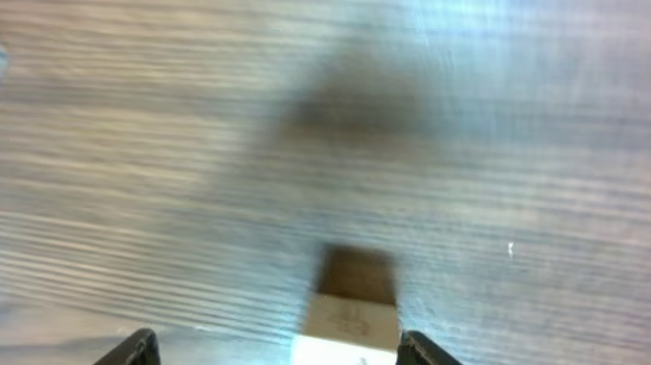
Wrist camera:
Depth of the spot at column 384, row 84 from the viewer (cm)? about 14.4 cm
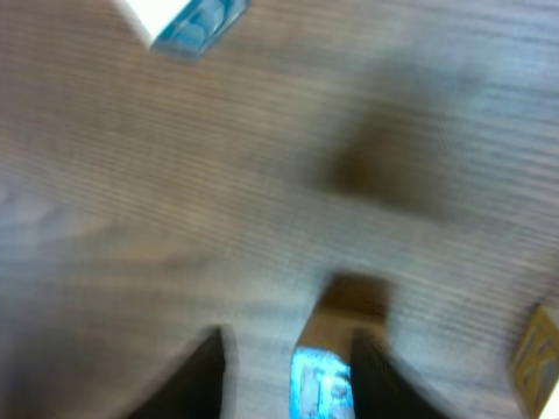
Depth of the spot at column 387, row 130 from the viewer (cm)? about 13.0 cm
